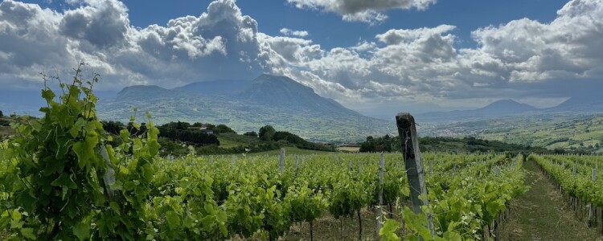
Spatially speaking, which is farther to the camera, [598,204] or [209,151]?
[209,151]

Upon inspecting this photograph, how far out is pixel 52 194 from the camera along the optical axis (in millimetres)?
2617

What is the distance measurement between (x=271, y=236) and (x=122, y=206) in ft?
14.7

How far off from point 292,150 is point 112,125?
208ft

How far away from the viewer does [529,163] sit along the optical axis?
55.8m

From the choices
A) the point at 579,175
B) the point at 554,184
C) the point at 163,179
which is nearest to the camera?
the point at 163,179

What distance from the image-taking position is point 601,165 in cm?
3092

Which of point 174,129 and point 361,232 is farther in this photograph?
point 174,129

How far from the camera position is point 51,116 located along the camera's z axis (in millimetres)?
2508

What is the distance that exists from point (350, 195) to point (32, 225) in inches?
318

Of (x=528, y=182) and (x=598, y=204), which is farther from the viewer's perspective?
(x=528, y=182)

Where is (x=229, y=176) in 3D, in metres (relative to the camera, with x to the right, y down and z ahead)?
(-1.94, 1.51, 10.23)

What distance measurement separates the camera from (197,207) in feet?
14.6

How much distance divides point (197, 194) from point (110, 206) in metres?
1.70

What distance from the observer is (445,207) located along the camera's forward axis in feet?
14.7

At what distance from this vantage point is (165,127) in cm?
7744

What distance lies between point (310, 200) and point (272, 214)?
197 centimetres

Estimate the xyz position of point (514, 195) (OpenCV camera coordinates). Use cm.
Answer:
(690, 243, 1223)

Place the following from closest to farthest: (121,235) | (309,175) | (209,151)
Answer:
1. (121,235)
2. (309,175)
3. (209,151)

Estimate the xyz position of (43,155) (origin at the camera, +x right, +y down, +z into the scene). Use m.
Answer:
(-1.75, 0.24, 2.56)

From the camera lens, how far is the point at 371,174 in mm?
12922

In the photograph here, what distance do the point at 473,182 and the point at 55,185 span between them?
9937 mm

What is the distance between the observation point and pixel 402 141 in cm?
325
